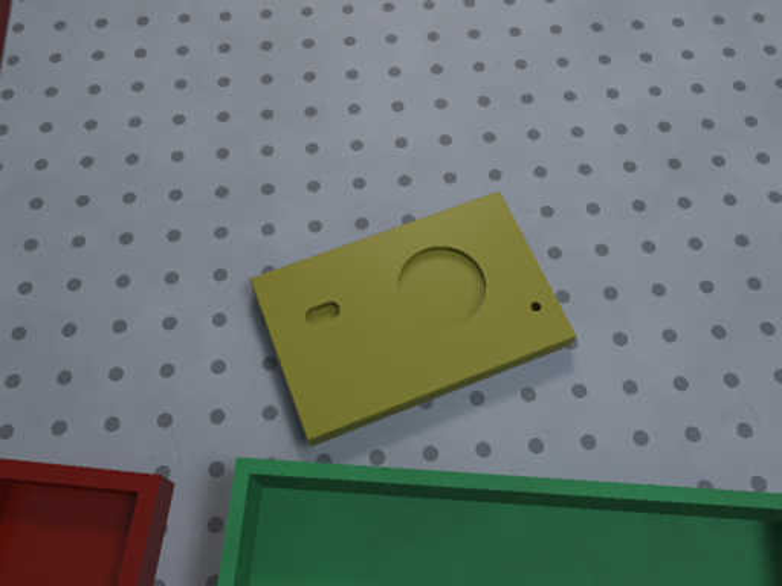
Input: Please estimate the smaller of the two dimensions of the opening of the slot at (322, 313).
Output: 8 millimeters.
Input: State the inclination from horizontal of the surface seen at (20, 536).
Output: 0°.
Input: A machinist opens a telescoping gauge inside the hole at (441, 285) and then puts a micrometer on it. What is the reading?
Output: 36 millimeters.
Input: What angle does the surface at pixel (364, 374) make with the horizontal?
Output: 0°.
